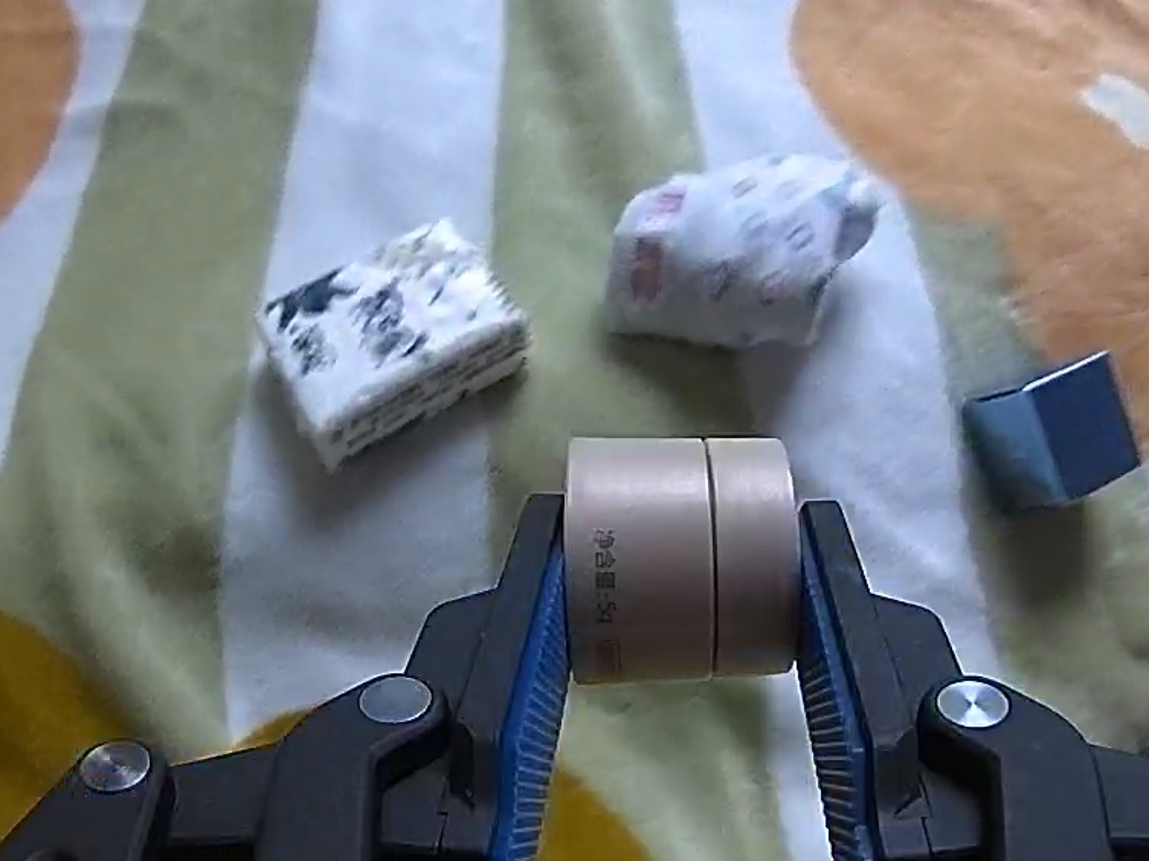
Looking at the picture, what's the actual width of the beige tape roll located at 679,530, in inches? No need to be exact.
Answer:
That'd be about 1 in.
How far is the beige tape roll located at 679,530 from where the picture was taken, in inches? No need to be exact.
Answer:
Maybe 4 in.
